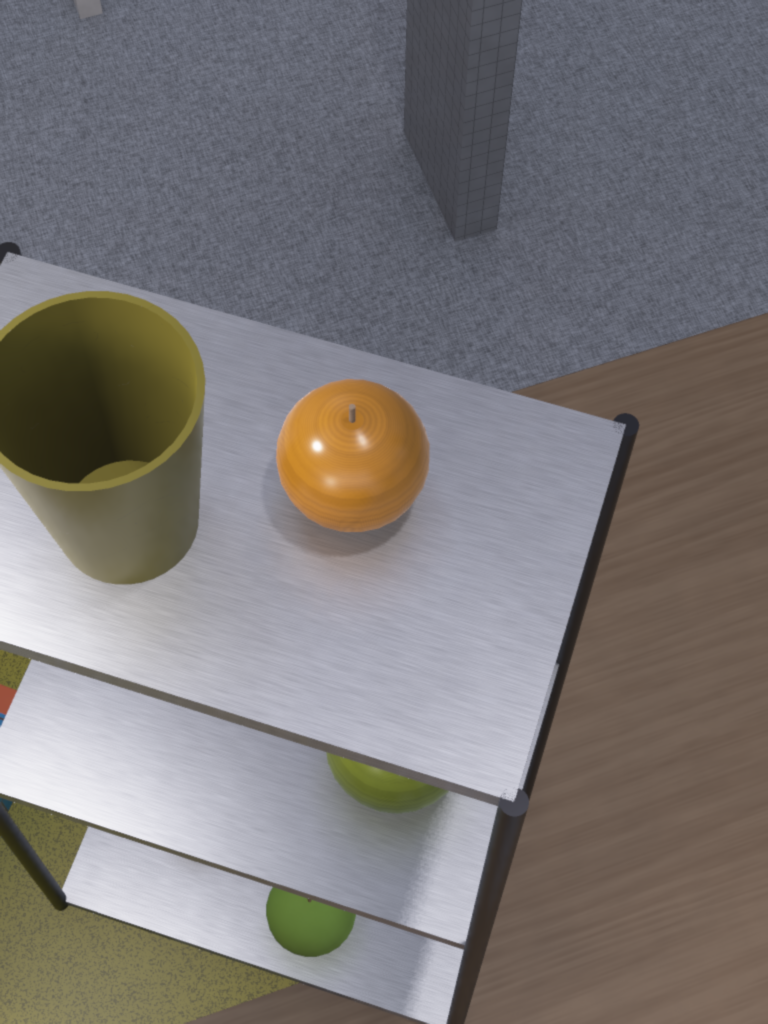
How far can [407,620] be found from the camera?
2.126 ft

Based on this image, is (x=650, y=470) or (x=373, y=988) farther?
(x=650, y=470)

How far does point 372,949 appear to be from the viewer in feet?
3.642

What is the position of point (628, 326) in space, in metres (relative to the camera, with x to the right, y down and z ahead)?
(0.373, -0.283, 2.462)

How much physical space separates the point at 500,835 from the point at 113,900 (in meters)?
0.558

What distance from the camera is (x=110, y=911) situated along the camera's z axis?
112.1 centimetres

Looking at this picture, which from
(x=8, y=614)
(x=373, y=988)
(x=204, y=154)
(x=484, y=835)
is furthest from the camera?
(x=204, y=154)

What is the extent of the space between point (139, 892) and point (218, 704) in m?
0.541

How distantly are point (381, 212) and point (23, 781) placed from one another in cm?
179.1

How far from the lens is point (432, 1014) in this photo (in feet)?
3.578

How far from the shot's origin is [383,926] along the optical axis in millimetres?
1117

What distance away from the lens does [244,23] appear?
2.735m

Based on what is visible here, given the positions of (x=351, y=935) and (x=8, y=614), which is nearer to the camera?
(x=8, y=614)

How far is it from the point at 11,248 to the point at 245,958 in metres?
0.574

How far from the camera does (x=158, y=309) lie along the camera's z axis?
58.9 cm

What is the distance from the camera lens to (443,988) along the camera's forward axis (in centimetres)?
109.8

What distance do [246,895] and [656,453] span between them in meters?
0.480

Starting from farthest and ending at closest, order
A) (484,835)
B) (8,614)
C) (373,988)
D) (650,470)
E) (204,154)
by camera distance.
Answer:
(204,154) > (650,470) > (373,988) > (484,835) > (8,614)

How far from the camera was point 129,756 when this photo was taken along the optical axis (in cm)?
89.7

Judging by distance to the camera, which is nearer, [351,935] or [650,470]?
[351,935]

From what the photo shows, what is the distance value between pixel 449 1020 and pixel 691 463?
49.6 cm

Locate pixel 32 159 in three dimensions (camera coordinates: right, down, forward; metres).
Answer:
(-0.567, -0.569, 2.601)

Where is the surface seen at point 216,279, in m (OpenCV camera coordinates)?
(-0.259, -0.360, 2.497)
